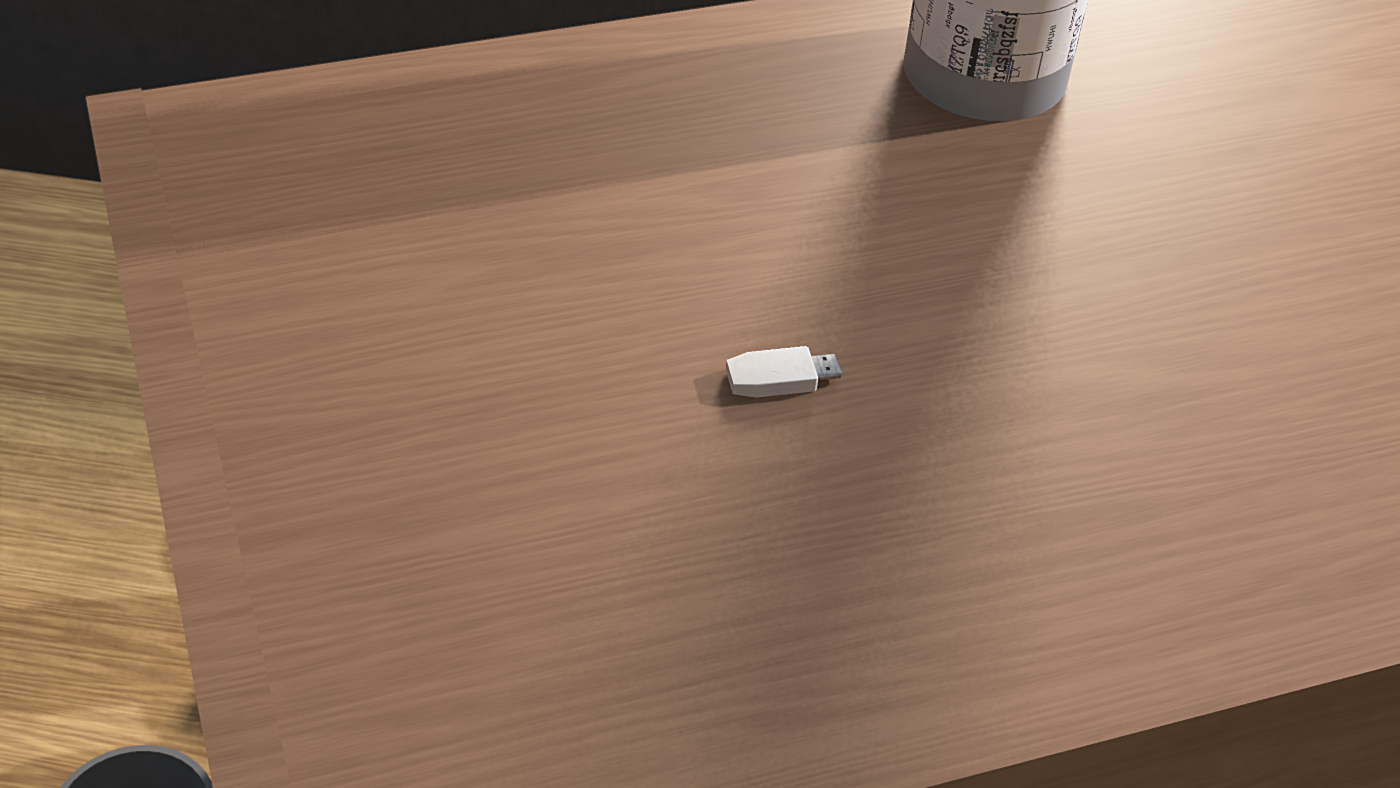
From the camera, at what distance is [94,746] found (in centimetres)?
95.2

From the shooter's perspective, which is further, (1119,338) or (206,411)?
(1119,338)

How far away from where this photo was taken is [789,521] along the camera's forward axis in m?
0.485

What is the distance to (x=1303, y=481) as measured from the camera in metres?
0.504

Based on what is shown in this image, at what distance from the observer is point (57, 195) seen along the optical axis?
1225mm

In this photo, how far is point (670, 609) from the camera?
464 mm

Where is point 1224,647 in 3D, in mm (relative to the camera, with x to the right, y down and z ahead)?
(124, 60, 466)

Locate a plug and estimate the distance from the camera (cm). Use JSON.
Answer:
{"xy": [780, 371], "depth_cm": 51.3}

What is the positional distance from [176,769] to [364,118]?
14.44 inches

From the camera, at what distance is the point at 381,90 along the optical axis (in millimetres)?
593

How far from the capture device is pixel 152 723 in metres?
0.963

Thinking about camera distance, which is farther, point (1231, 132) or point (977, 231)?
point (1231, 132)

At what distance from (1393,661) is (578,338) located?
0.220 meters

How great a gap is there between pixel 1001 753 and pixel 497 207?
218 millimetres

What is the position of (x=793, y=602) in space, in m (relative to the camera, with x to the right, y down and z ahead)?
(0.022, 0.050, 0.468)

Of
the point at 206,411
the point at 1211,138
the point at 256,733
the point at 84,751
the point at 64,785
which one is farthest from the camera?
the point at 84,751

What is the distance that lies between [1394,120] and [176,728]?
0.639 metres

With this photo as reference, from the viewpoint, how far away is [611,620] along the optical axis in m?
0.461
